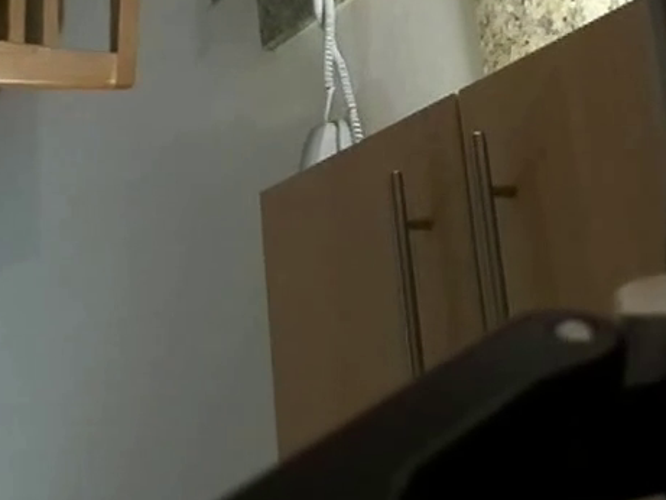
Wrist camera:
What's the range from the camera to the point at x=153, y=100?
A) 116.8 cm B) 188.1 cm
B) 188.1 cm
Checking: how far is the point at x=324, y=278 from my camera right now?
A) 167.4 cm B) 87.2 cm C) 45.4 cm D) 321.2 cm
B) 87.2 cm
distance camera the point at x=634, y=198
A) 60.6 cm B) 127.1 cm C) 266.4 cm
A) 60.6 cm
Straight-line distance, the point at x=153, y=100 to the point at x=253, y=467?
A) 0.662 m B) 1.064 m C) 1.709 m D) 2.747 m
A) 0.662 m
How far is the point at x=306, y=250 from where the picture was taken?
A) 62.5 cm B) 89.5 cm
B) 89.5 cm
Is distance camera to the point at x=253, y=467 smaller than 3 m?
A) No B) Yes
B) Yes
